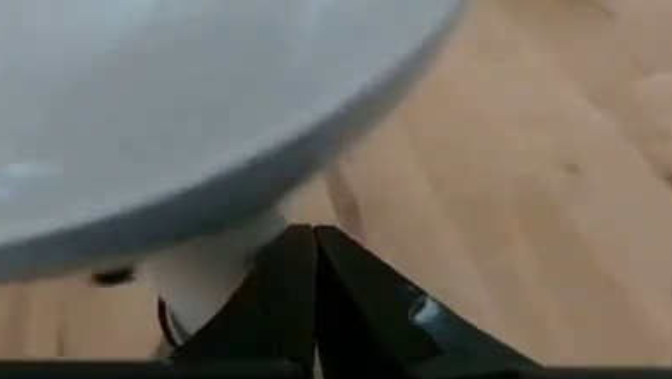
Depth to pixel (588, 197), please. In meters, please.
Pixel (588, 197) sits about 0.231 m away.
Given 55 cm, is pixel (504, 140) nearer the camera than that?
yes
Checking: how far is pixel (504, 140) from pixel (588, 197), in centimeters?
Roughly 4.1 cm in a straight line.
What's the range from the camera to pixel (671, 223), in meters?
About 0.221 m from the camera.
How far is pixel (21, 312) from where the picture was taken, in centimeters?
Close to 21.3 cm.
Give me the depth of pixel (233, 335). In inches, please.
About 2.5 in from the camera.
